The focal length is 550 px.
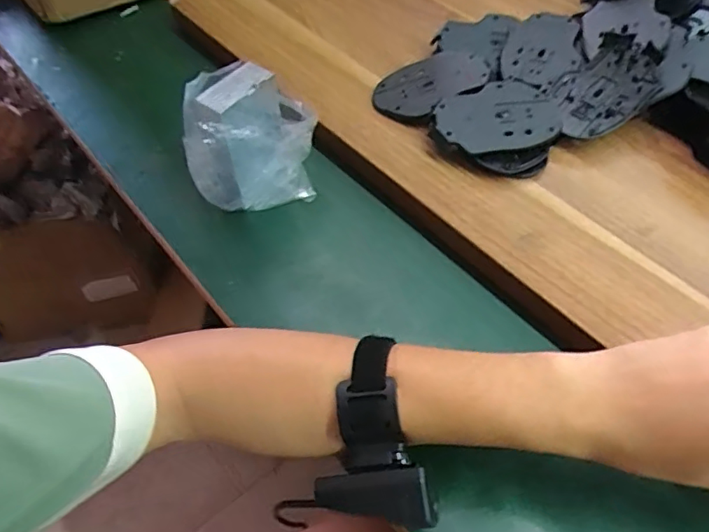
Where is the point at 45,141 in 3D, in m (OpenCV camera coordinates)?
(-0.494, -0.198, 0.885)

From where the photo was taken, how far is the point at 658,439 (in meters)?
0.27

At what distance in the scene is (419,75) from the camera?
0.54m

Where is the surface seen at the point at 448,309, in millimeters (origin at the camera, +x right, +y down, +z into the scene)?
(73, 33, 430)

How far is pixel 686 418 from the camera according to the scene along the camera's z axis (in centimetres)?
26.3

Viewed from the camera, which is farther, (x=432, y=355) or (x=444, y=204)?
(x=444, y=204)

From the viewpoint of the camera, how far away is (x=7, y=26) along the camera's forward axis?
650 millimetres

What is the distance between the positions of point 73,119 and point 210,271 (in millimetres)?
235

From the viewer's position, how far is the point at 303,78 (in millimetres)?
555

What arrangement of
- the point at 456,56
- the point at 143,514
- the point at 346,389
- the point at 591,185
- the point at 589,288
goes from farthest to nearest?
the point at 143,514 → the point at 456,56 → the point at 591,185 → the point at 589,288 → the point at 346,389

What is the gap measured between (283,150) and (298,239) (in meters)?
0.07

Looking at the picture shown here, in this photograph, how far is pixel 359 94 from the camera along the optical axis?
21.43 inches

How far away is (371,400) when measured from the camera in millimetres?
315

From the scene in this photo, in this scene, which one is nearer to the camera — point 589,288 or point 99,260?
point 589,288

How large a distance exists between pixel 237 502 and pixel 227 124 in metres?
0.85

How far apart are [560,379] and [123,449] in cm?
24.0

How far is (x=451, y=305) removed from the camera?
43.1 centimetres

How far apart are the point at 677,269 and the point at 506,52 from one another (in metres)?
0.28

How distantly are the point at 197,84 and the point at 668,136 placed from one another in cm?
42.8

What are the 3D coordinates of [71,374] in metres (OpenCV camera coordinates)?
(-0.153, 0.059, 0.297)

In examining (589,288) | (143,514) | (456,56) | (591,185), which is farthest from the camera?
(143,514)

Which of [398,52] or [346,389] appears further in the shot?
[398,52]

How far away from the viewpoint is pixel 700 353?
0.28m
